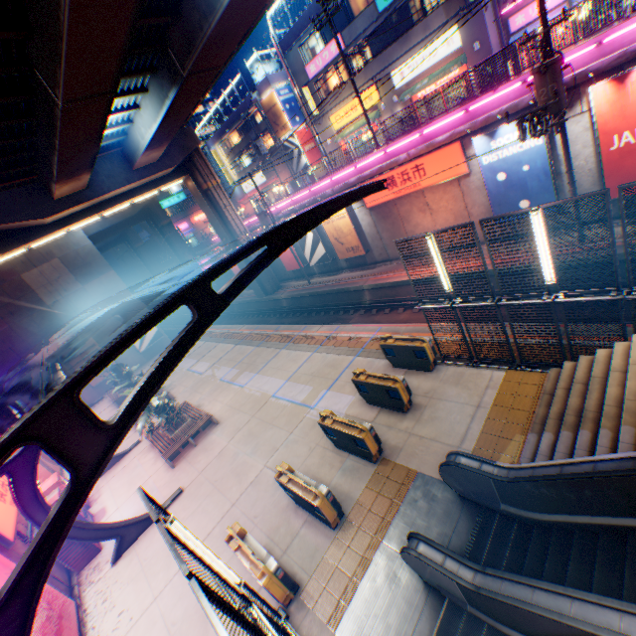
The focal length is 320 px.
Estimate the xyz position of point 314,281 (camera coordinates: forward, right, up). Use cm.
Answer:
(2800, -31, 319)

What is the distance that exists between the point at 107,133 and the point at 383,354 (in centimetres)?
2005

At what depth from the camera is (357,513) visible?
8.38 m

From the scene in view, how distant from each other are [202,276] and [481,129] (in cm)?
1532

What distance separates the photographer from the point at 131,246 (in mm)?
48312

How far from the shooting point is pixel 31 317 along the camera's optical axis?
2683cm

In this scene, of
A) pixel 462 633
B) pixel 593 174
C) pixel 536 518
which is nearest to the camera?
pixel 462 633

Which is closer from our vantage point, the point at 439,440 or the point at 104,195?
the point at 439,440

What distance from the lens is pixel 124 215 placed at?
1362 inches

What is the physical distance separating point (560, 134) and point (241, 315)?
2952 cm

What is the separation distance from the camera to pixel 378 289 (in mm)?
21250

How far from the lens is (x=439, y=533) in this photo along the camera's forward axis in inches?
278

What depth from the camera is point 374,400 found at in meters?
11.3

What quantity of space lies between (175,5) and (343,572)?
1973cm

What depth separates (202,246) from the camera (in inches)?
1588

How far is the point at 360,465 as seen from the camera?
9.59 meters

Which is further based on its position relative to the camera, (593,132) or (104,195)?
(104,195)

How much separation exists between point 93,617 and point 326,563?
785 cm

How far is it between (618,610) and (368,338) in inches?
487

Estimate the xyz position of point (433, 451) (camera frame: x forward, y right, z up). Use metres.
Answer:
(8.82, 3.21, -3.71)

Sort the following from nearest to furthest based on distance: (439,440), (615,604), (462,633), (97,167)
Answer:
1. (615,604)
2. (462,633)
3. (439,440)
4. (97,167)

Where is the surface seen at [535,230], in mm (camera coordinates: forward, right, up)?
(7344, 5014, 2031)

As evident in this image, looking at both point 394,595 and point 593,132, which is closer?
point 394,595
